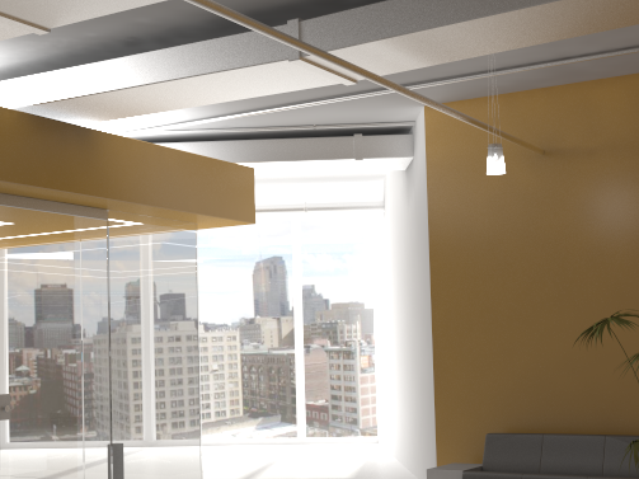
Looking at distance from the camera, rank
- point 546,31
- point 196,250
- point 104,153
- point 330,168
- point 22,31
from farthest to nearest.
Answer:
point 330,168 → point 196,250 → point 104,153 → point 546,31 → point 22,31

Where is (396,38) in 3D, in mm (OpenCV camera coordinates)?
(580, -1530, 8794)

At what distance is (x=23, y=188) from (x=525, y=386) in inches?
229

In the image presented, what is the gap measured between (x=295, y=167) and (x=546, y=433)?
4.90m

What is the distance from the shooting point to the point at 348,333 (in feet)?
69.4

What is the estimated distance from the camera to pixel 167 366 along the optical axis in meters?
13.0

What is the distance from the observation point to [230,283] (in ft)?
69.4

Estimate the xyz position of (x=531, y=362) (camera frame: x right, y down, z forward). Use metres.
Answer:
(2.29, 1.35, 12.54)

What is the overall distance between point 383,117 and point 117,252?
375cm

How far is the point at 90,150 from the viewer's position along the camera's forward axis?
11.3 metres

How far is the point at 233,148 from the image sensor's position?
47.4 ft

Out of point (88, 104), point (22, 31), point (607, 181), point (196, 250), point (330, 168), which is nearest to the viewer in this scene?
point (22, 31)

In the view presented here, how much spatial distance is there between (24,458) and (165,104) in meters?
3.72

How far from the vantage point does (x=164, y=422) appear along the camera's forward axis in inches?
506

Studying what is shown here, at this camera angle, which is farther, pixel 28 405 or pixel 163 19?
pixel 28 405

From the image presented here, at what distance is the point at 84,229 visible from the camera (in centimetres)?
1188

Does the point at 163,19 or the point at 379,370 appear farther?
the point at 379,370

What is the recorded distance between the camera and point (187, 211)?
41.8 ft

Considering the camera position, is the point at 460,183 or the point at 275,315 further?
the point at 275,315

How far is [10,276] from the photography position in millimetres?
10829

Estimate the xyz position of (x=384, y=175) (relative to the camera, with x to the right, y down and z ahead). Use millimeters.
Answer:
(1025, -1017, 18428)

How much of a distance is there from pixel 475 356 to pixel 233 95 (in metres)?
4.40

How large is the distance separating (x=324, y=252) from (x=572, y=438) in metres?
9.89
